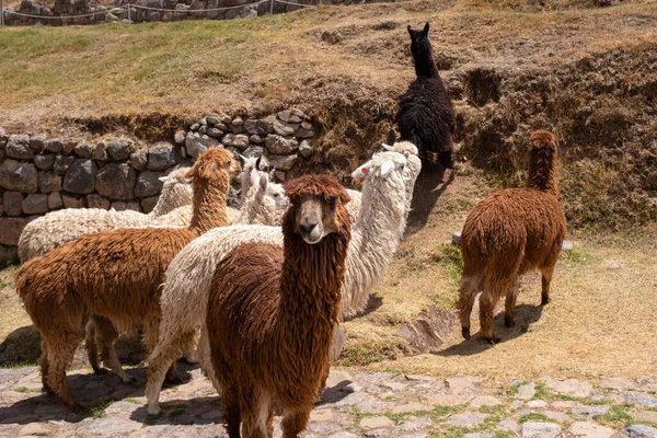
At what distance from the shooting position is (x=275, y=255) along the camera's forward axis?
439cm

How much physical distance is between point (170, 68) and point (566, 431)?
434 inches

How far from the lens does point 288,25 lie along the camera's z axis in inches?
623

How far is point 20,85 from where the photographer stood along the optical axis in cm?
1430

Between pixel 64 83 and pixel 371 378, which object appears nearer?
pixel 371 378

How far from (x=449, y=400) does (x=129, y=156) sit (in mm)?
7173

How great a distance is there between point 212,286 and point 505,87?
7.23m

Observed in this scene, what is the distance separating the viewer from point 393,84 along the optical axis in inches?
439

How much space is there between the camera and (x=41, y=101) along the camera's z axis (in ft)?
42.5

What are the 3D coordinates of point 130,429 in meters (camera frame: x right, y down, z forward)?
(-1.33, 1.42, 5.12)

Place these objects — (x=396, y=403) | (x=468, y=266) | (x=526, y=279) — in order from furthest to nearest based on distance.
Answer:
1. (x=526, y=279)
2. (x=468, y=266)
3. (x=396, y=403)

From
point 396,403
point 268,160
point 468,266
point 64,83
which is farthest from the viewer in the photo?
point 64,83

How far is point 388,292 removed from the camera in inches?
314

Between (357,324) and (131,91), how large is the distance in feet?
25.5

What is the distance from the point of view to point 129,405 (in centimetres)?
563

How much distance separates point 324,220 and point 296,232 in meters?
0.15

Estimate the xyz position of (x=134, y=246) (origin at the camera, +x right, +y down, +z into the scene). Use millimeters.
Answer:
(-1514, 217, 5945)

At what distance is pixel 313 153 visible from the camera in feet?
35.0

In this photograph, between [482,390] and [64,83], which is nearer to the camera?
[482,390]

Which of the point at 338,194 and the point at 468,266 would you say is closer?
the point at 338,194

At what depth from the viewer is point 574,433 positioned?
174 inches

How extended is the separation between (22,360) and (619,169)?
7.17 meters

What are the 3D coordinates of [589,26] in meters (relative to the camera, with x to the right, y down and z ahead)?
(4.07, -2.99, 11.89)
